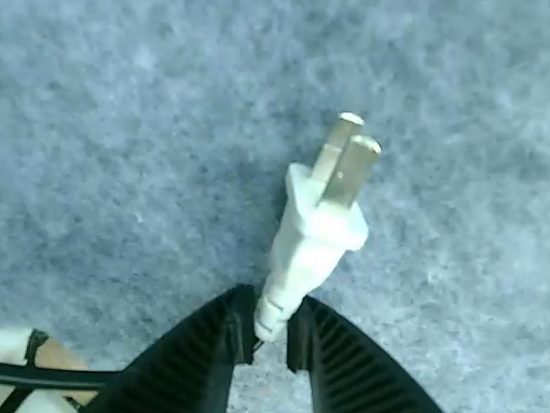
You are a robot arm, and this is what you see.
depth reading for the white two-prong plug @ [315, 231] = 9.2cm
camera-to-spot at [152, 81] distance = 10.2cm
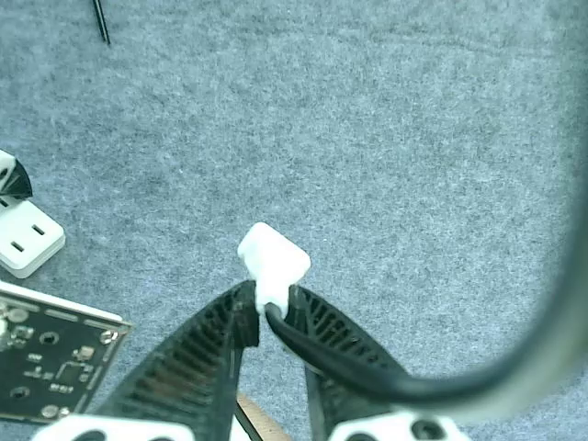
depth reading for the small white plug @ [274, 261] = 13.5cm
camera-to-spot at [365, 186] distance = 25.5cm
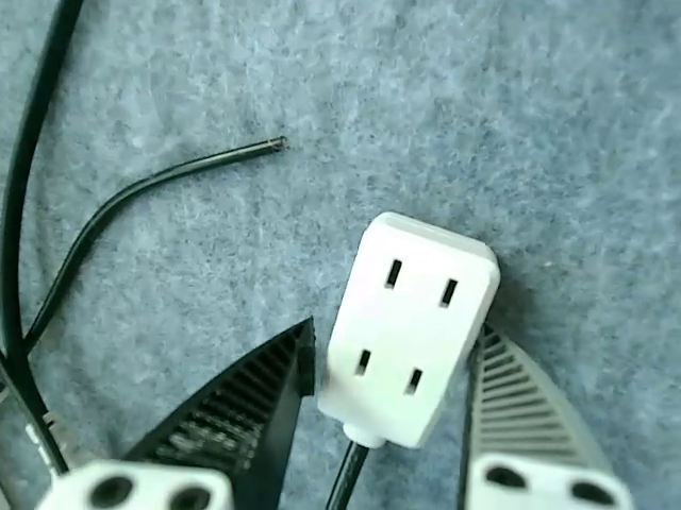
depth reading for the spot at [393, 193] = 11.3cm
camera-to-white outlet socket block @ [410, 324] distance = 10.5cm
